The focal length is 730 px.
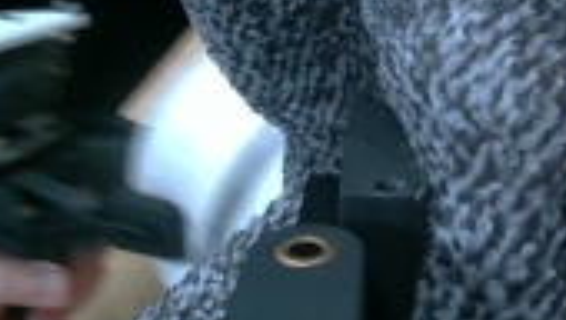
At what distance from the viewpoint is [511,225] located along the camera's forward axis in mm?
74

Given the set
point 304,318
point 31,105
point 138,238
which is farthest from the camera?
point 31,105

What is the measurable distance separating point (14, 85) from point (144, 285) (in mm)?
185

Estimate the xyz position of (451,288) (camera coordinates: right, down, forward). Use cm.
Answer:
(1.8, 1.4, 7.7)

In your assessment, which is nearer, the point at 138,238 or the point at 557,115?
the point at 557,115

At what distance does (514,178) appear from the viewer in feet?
0.24

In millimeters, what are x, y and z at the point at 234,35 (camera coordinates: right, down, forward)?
(-6, -17, 101)

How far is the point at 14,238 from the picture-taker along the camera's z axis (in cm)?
29.9

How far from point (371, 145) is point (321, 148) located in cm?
2.6

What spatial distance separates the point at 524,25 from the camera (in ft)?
0.25

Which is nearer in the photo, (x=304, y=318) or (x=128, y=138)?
(x=304, y=318)

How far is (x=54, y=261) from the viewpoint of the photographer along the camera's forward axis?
12.74 inches

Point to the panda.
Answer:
(221, 145)

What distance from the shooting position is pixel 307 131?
0.11 meters

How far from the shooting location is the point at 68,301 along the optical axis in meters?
0.35

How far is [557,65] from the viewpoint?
75 millimetres

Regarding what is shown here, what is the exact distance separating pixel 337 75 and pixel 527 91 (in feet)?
0.12

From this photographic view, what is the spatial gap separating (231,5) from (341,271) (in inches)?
1.69
